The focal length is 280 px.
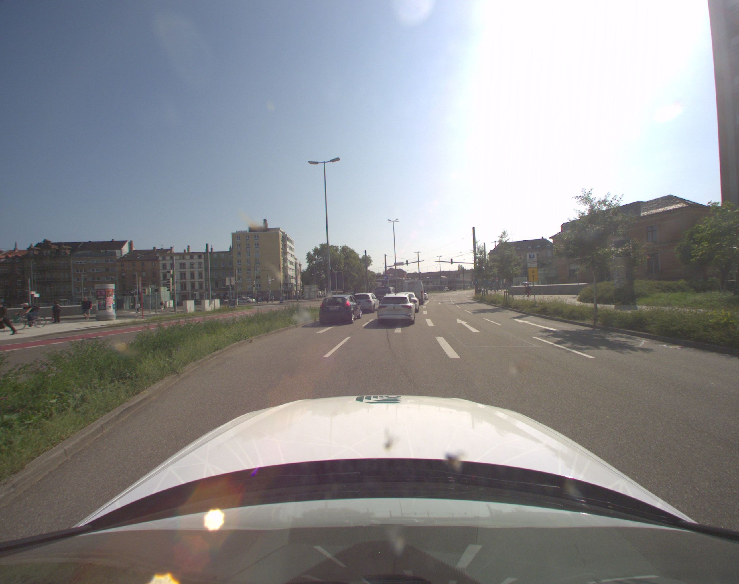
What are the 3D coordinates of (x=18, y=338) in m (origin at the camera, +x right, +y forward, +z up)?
(-17.15, 13.33, -2.28)

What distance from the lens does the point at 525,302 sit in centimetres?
1902

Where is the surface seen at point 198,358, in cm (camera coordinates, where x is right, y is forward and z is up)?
(-391, 611, -148)

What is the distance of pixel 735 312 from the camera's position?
23.2 ft

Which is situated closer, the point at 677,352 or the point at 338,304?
the point at 677,352

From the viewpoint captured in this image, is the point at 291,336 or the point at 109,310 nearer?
the point at 291,336

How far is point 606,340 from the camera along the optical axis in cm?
799

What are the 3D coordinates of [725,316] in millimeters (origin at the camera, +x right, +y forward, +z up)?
(8622, 6797, -641)

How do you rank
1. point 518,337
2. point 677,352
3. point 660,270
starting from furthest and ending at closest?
point 660,270
point 518,337
point 677,352

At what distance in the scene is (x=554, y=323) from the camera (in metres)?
12.1

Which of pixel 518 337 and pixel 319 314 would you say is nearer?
pixel 518 337

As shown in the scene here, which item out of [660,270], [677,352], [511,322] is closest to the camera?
[677,352]

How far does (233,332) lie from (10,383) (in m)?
4.47

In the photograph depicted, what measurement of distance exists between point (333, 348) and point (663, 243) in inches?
2133

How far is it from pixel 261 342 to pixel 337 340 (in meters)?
2.36

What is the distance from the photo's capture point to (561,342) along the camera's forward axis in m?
7.93

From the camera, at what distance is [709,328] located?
22.3 feet

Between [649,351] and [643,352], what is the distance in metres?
0.17

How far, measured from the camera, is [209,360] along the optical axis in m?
6.35

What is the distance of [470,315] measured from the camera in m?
16.6

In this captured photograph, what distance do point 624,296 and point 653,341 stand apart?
12.5 metres

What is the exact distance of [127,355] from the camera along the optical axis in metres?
5.19

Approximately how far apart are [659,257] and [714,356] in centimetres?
4921
